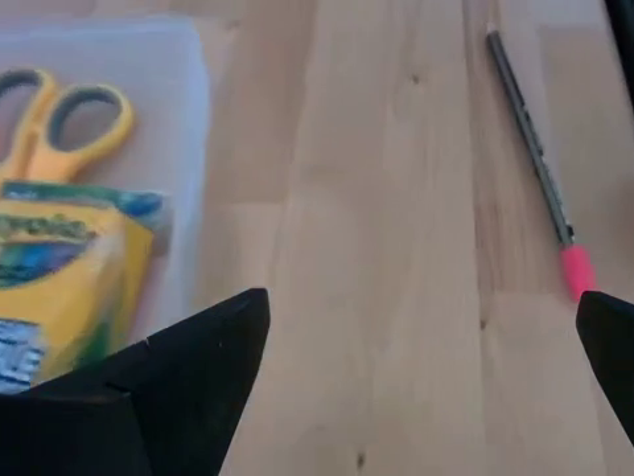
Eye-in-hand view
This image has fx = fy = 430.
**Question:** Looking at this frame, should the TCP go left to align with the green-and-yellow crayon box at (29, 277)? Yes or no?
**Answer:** Yes.

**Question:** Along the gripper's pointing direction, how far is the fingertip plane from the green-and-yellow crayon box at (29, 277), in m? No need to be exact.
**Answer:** 0.04 meters.

